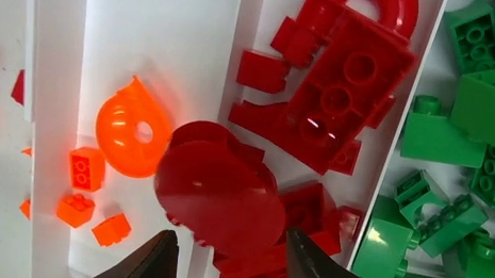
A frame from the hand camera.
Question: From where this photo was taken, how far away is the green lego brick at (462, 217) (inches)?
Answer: 8 inches.

